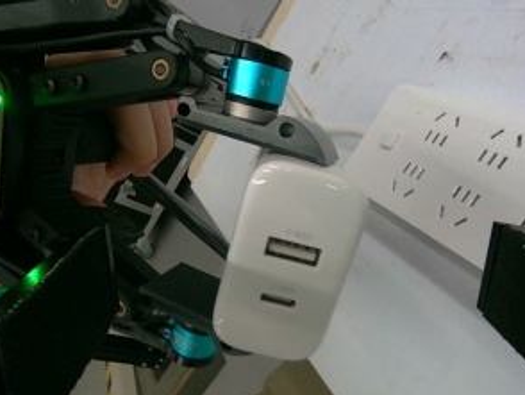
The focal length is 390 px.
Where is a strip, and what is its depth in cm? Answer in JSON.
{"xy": [504, 170], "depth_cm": 21.3}
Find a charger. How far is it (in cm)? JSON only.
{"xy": [291, 260], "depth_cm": 7.2}
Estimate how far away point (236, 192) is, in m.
0.483
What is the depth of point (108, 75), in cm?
8.8
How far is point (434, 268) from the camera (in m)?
0.254
